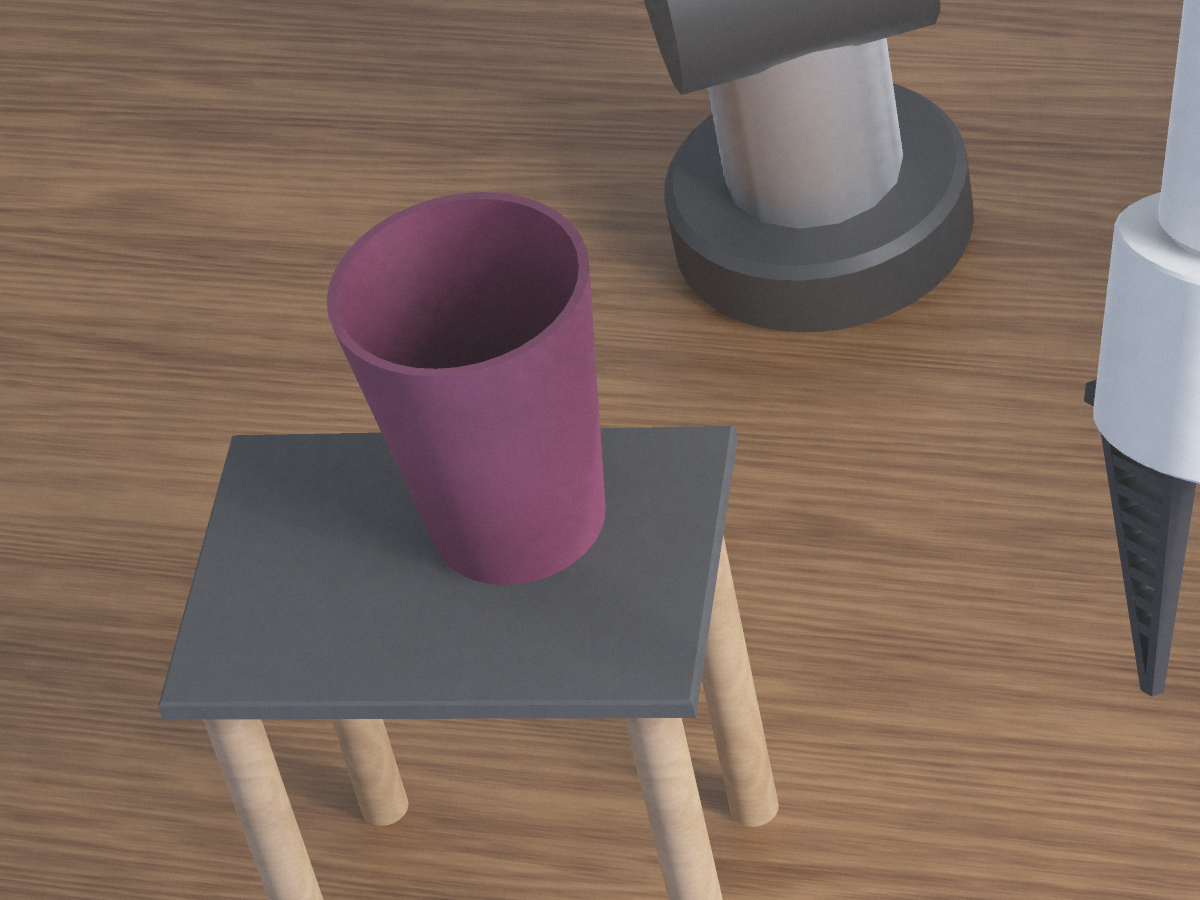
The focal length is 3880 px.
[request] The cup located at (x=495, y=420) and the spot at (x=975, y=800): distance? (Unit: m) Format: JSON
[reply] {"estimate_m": 0.28}
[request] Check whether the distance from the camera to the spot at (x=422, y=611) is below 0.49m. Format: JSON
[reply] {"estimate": false}
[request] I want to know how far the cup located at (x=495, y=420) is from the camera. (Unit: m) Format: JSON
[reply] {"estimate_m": 1.11}
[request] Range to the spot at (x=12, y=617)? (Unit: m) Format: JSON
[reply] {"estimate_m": 1.44}
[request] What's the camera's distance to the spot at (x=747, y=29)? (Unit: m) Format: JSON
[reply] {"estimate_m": 1.38}
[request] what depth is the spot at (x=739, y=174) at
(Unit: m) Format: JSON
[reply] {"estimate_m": 1.47}
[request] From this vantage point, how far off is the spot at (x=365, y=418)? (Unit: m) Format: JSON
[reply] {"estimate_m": 1.48}
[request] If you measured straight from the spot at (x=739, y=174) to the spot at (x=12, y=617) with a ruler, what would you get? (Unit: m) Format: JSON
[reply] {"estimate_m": 0.32}
